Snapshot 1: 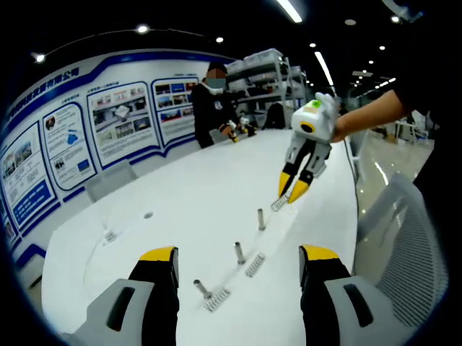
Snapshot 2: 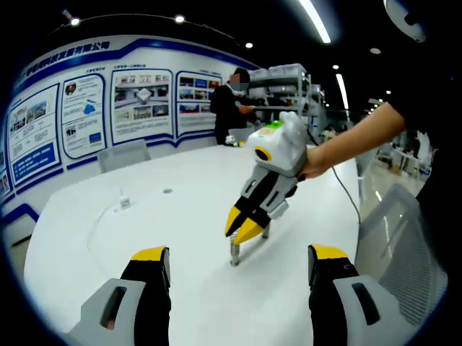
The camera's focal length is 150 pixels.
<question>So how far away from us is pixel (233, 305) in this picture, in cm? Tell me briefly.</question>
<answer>Approximately 17.2 centimeters.</answer>
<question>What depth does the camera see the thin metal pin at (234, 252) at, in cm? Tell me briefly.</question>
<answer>About 23.4 centimeters.</answer>
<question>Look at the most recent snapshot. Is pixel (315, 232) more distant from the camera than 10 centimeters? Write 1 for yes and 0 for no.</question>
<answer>1</answer>
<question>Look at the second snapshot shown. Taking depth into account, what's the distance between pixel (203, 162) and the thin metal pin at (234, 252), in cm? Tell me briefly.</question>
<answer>The distance is about 70.5 centimeters.</answer>
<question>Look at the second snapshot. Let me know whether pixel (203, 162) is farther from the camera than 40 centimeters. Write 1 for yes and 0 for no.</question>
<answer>1</answer>
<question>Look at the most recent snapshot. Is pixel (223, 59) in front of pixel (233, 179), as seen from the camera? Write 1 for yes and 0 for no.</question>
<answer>0</answer>
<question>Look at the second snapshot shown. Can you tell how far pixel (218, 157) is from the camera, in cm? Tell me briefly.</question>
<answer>About 98.1 centimeters.</answer>
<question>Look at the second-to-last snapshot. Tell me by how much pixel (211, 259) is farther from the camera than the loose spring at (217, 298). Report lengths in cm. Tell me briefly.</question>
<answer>Close to 8.8 centimeters.</answer>
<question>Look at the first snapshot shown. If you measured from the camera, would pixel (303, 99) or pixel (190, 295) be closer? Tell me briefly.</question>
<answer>Pixel (190, 295), it seems.</answer>
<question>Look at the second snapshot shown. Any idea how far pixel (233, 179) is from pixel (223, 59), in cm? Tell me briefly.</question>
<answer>290.4 centimeters</answer>
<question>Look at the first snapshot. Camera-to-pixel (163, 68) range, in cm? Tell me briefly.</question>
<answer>The camera is 180.6 centimeters from pixel (163, 68).</answer>
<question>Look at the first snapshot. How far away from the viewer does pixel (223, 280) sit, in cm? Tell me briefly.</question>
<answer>Close to 23.7 centimeters.</answer>
